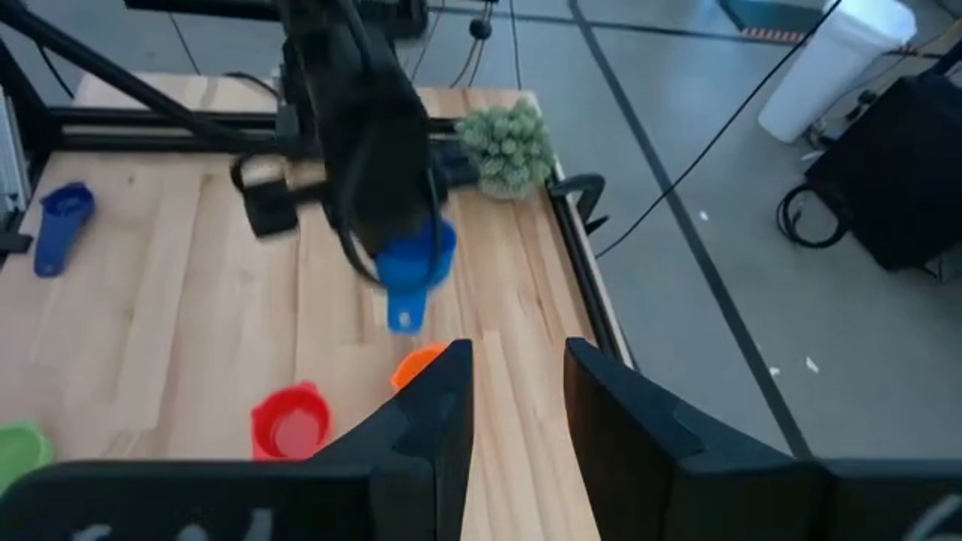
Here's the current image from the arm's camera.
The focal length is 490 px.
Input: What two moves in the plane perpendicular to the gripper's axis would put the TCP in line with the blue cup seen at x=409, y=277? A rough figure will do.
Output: Left: 2 in, down: 3 in.
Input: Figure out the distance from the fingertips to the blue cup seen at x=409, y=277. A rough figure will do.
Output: Roughly 11 in.
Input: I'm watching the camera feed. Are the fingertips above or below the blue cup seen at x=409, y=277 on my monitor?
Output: Below.
